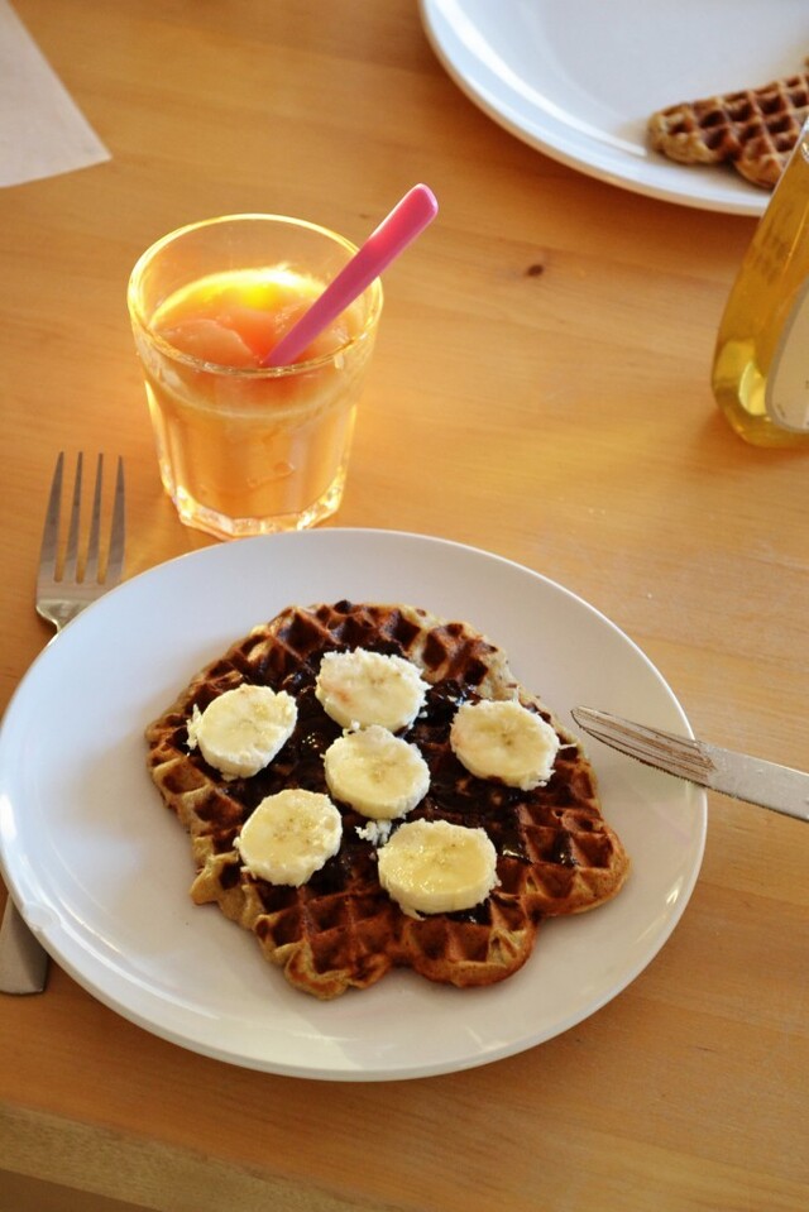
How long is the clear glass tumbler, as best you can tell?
roughly 10.3 cm

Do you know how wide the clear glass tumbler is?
roughly 7.2 cm

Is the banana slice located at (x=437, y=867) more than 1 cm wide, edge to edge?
yes

